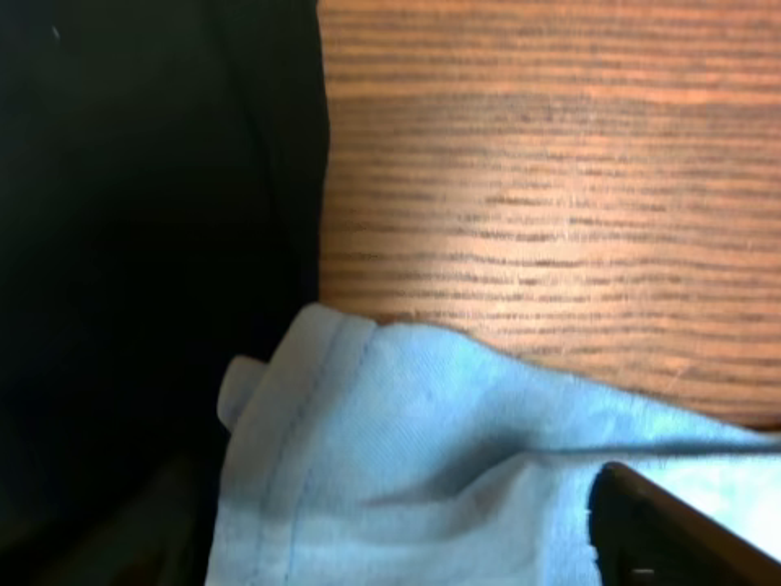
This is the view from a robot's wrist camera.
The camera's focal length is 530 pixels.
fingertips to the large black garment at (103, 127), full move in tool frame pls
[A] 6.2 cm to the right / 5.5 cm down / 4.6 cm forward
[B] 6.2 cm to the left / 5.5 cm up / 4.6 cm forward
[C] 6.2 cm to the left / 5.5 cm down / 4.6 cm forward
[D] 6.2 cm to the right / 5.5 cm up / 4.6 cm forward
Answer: [B] 6.2 cm to the left / 5.5 cm up / 4.6 cm forward
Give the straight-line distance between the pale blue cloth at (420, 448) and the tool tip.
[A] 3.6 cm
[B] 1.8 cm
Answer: [B] 1.8 cm
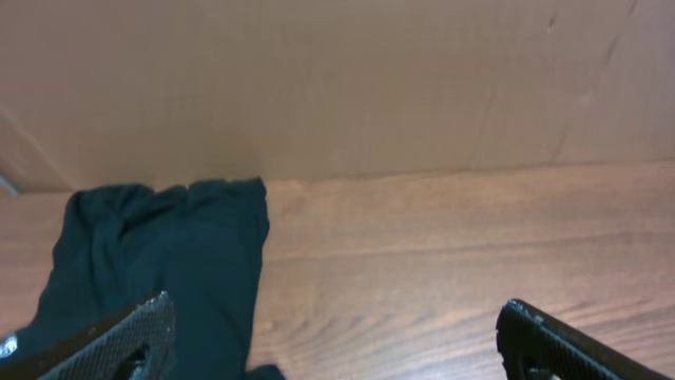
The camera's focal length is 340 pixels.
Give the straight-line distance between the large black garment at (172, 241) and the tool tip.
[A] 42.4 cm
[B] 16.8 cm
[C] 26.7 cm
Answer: [A] 42.4 cm
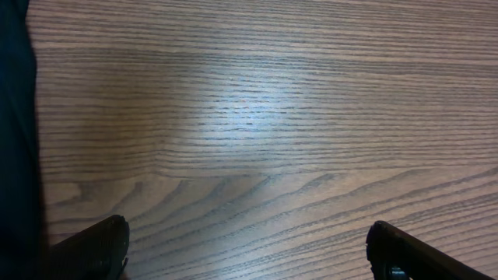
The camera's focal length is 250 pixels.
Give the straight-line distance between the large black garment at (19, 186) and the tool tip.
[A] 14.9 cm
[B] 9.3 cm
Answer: [A] 14.9 cm
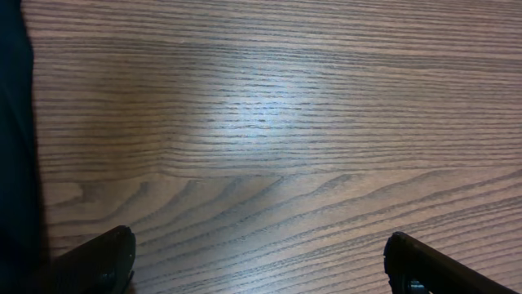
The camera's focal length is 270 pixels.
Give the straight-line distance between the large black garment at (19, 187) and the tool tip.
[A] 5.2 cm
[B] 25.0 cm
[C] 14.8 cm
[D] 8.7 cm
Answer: [C] 14.8 cm
